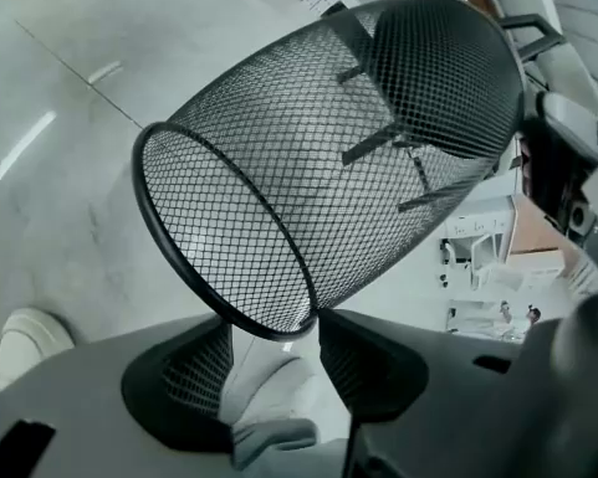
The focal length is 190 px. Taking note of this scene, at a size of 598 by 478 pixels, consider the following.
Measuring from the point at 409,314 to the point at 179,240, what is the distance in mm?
1046

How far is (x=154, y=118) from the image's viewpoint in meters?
0.18

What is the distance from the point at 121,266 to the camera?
0.16 meters

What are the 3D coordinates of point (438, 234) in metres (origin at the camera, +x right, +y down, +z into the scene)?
(1.362, -0.028, 1.649)

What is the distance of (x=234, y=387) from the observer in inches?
9.58

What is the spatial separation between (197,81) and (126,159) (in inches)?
6.88

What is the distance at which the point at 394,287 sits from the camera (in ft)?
2.30

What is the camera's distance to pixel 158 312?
186 mm

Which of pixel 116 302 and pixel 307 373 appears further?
pixel 307 373

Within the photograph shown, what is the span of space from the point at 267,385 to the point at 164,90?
49.4cm

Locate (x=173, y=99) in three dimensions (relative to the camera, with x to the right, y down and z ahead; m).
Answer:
(-0.177, -0.200, 0.192)

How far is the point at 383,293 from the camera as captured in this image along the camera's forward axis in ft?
2.04

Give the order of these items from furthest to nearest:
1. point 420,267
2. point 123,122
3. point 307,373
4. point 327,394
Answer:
point 420,267 → point 327,394 → point 307,373 → point 123,122

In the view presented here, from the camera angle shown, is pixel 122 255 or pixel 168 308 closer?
pixel 122 255

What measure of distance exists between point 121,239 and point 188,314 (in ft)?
0.41

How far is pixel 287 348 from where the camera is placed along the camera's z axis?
0.32 m

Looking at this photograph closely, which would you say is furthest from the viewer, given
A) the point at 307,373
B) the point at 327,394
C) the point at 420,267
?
the point at 420,267

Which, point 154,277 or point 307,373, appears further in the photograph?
point 307,373

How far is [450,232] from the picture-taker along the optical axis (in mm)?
1598

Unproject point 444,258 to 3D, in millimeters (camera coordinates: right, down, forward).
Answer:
(1591, 238, 1825)

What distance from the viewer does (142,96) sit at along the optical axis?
161 millimetres

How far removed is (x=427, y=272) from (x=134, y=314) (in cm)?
147.1
